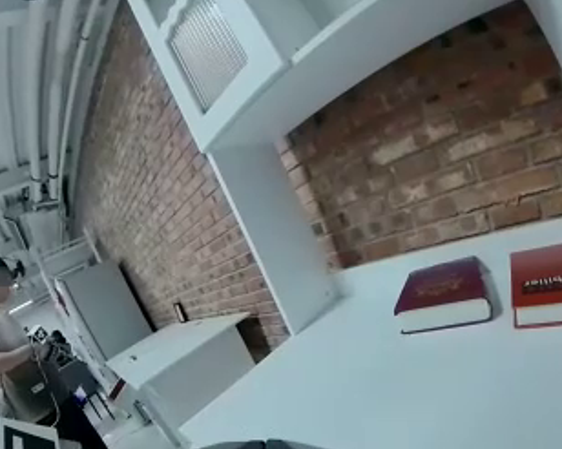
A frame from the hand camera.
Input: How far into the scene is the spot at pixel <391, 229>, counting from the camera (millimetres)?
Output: 734 millimetres
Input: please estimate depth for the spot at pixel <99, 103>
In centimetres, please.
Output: 168.0 centimetres
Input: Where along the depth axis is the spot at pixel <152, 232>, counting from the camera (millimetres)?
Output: 1675 millimetres
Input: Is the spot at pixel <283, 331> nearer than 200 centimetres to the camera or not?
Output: yes
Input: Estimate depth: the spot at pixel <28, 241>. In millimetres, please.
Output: 3077 millimetres
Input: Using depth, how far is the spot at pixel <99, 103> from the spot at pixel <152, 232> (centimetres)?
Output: 98.1 centimetres
